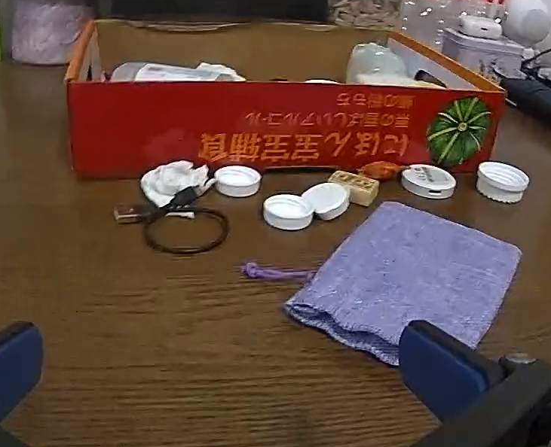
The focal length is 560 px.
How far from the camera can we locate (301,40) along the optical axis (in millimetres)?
576

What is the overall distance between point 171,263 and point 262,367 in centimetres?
8.7

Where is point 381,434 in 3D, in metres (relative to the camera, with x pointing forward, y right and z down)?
(0.209, 0.043, 0.083)

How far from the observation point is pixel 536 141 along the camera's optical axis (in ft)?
1.759

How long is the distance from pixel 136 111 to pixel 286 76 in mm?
277

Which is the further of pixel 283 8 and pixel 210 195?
pixel 283 8

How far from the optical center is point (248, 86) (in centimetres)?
35.6

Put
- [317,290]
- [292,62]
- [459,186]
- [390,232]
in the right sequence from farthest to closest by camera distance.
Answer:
[292,62] > [459,186] > [390,232] > [317,290]

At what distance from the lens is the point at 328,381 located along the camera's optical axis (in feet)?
0.764

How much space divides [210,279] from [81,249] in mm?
76

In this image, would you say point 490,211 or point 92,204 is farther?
point 490,211

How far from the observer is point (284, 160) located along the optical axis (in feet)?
1.290

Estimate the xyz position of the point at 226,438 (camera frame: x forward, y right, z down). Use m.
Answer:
(0.201, -0.017, 0.081)

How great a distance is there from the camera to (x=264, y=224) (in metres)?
0.339

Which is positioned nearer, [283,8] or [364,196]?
[364,196]

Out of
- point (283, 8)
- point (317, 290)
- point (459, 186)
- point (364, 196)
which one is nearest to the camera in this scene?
point (317, 290)

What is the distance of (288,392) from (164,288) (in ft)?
0.290

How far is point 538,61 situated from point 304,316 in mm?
743

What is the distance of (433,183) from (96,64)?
0.326 m

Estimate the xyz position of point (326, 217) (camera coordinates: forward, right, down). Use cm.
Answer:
(34.7, 3.2, -0.3)

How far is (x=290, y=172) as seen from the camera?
0.403m

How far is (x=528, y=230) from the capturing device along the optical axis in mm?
365

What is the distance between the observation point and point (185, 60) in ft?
1.835
